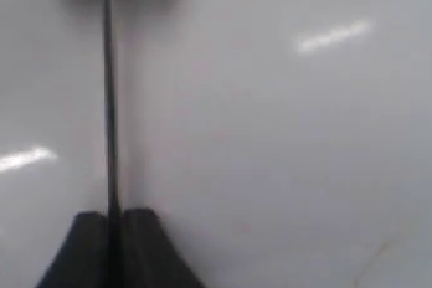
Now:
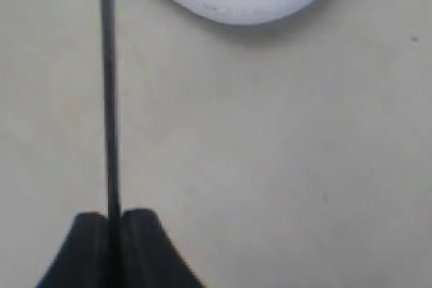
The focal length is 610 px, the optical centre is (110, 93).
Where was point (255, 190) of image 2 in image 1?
out of view
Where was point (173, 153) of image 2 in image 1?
out of view
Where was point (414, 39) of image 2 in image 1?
out of view
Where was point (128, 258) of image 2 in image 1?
on the gripper
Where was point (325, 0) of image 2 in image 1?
out of view
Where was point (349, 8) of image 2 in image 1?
out of view
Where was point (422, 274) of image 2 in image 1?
out of view
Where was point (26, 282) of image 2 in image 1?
out of view
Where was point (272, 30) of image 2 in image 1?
out of view
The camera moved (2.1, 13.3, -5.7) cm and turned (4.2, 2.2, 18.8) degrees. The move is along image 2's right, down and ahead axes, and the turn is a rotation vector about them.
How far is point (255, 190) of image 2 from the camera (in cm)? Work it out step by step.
In image 1: out of view, so can't triangulate
Estimated depth ≈ 20.9 cm
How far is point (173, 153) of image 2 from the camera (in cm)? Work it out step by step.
In image 1: out of view, so can't triangulate
Estimated depth ≈ 20.6 cm
